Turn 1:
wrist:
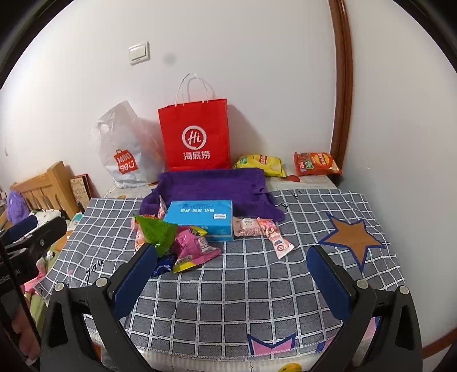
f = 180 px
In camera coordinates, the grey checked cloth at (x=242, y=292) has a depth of 276mm.
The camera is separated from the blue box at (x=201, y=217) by 372mm.
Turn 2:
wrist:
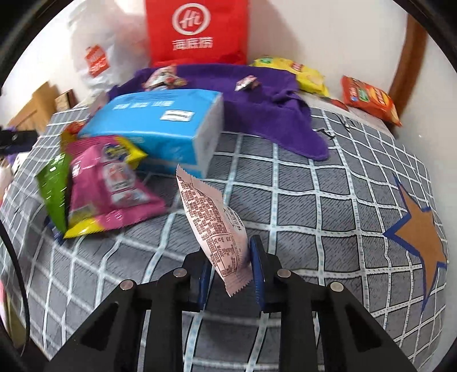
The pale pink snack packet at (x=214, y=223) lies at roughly 91mm from the camera.
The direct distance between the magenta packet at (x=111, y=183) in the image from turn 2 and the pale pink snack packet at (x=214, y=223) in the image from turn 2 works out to 84mm.
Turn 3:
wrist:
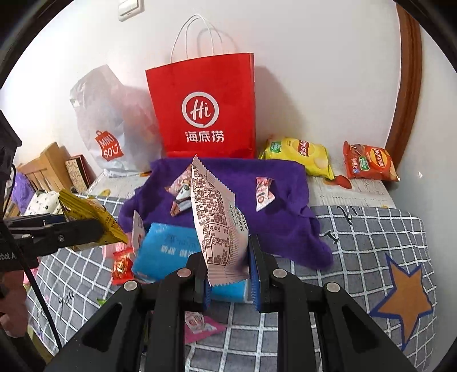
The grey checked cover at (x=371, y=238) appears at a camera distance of 252mm.
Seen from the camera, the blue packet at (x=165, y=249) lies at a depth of 215mm.
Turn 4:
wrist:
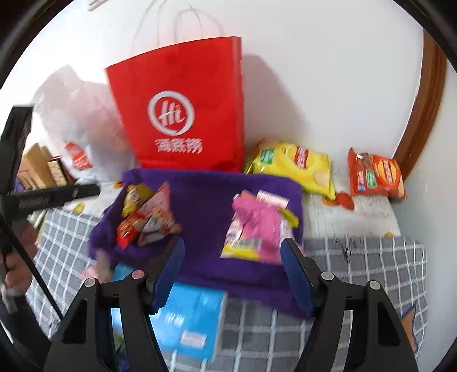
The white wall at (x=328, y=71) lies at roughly 250mm from the camera.
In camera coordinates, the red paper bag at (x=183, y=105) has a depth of 244mm.
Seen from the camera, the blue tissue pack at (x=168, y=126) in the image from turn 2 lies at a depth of 127mm.
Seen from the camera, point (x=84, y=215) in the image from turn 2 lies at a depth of 112mm.
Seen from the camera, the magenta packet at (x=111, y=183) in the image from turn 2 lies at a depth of 108mm.
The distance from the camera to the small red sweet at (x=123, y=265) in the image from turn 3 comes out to 230mm.
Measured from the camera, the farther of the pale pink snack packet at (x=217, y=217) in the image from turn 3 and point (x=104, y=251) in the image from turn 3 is point (x=104, y=251) in the image from turn 3.
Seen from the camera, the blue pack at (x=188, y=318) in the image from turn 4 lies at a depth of 151mm.
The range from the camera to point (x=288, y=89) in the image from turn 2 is 226mm.
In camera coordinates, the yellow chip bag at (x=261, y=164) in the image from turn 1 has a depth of 631mm.
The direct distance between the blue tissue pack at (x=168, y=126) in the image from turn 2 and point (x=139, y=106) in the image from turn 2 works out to 59mm.
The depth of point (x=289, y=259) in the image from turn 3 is 251mm.
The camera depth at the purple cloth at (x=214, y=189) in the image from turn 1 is 564mm.
